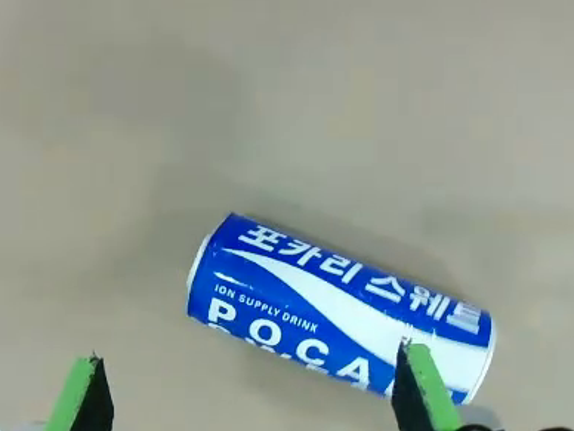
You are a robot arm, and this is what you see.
how wide the can is?
a. 27 millimetres b. 50 millimetres
b.

I want to know how far the can is from the camera.
a. 103 millimetres b. 211 millimetres c. 888 millimetres d. 433 millimetres
b.

